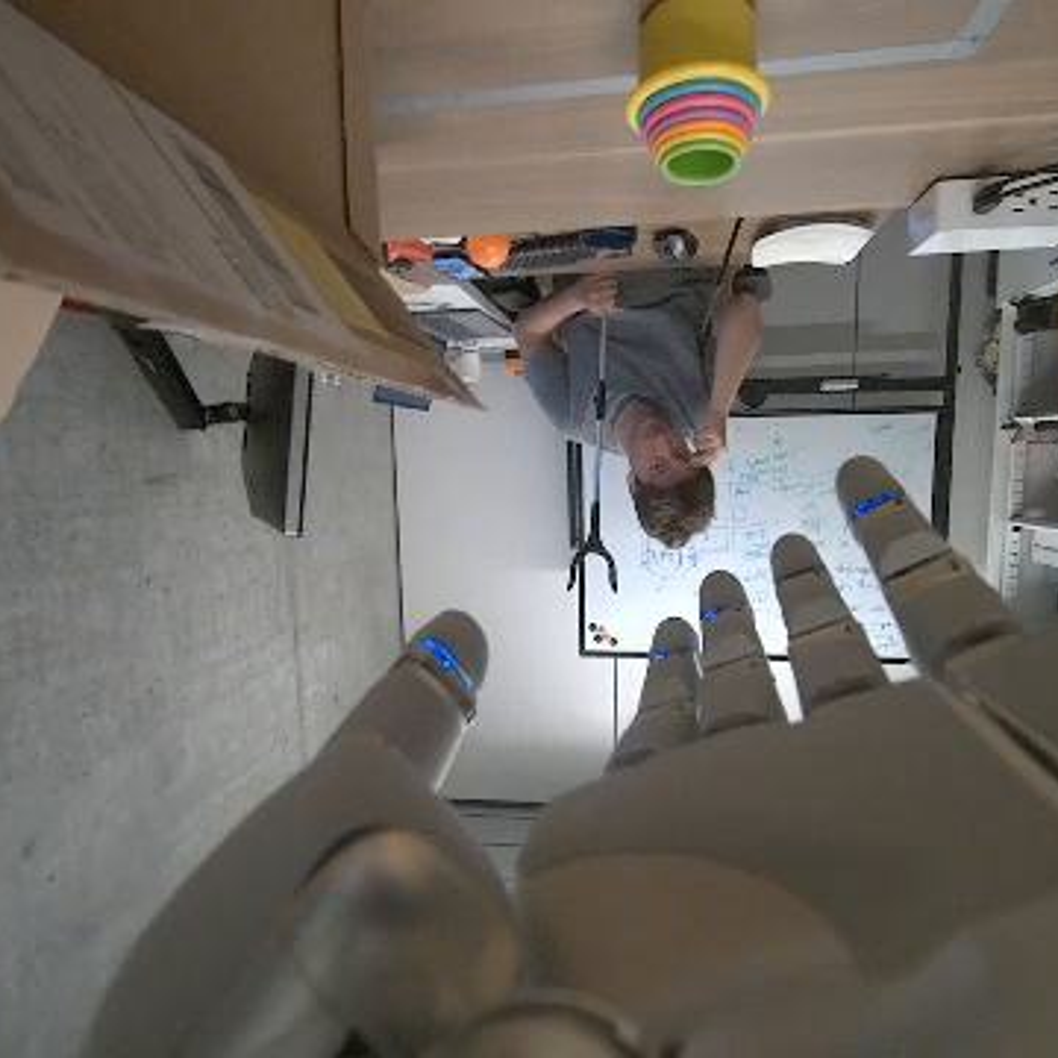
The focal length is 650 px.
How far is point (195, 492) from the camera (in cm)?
150.2
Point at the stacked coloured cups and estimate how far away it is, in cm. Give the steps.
Location: (697, 107)
Edge pixels: (630, 94), (768, 94)
Span in the image = 768 − 630 = 138 px
Physical span ≈ 8.0 cm
Depth = focal length × physical span ÷ span in the image = 650 × 8.0 ÷ 138 = 37.7 cm
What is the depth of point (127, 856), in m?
1.308
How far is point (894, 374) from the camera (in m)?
2.333
